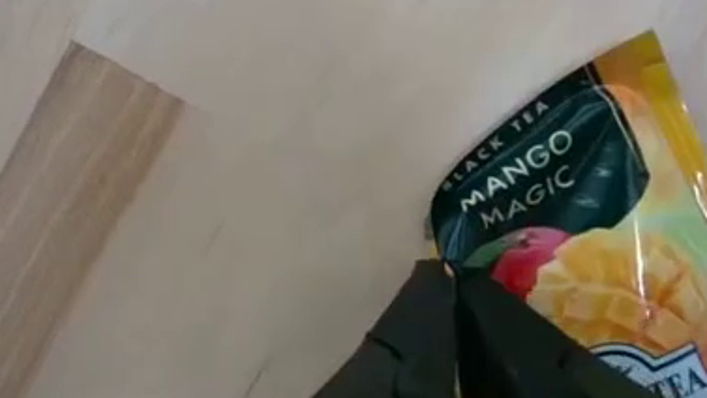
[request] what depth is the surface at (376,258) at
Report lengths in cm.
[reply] 10.0 cm
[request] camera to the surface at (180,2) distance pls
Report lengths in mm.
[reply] 96 mm
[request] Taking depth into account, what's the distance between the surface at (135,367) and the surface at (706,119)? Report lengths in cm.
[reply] 10.2 cm
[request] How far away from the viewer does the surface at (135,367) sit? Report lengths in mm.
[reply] 103 mm
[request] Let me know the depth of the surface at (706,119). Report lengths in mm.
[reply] 95 mm
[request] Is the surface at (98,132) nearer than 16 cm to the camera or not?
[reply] yes
